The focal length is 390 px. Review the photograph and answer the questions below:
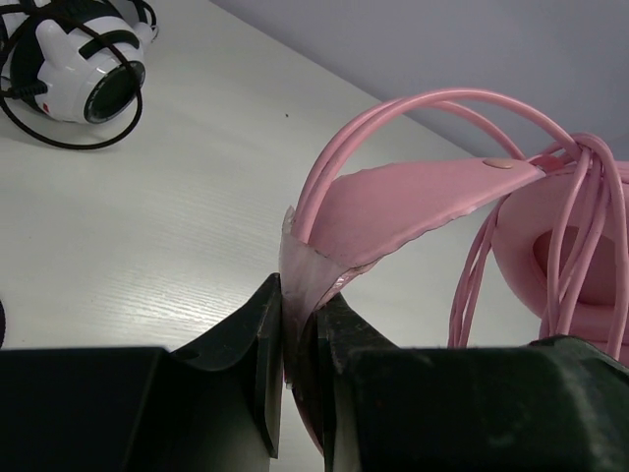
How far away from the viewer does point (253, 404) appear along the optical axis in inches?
2.88

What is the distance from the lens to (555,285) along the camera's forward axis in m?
0.187

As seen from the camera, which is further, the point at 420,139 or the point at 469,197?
the point at 420,139

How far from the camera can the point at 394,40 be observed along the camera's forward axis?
551mm

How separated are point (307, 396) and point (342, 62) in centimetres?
56.9

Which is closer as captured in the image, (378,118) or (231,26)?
(378,118)

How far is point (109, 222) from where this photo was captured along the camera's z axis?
12.78 inches

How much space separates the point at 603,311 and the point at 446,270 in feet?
1.240

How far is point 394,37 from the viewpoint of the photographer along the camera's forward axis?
1.792 ft

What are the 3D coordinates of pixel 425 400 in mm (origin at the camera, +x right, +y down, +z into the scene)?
(9, 13, 31)

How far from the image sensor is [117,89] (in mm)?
311

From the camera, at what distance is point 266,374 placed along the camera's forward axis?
0.085m

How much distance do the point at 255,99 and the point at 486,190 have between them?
15.50 inches

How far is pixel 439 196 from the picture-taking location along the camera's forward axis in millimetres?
139

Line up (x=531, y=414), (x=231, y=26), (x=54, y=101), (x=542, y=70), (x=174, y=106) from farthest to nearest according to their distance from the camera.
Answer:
(x=542, y=70) > (x=231, y=26) > (x=174, y=106) > (x=54, y=101) > (x=531, y=414)

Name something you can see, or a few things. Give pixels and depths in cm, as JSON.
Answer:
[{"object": "headband", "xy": [423, 202], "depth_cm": 13.7}]

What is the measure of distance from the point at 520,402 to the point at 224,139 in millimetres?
431

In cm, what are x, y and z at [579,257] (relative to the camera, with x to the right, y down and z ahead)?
(12.1, 0.7, 17.6)
